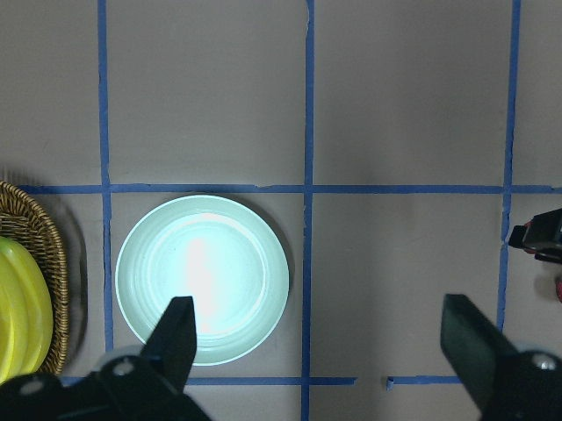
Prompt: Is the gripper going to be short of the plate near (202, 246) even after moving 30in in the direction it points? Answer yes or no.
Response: No.

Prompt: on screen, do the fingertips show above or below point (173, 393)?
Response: Above.

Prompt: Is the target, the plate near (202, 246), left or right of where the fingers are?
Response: Left.

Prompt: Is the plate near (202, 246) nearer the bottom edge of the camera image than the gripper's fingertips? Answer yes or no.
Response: No.

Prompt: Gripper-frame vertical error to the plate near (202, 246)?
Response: 2.8in down.

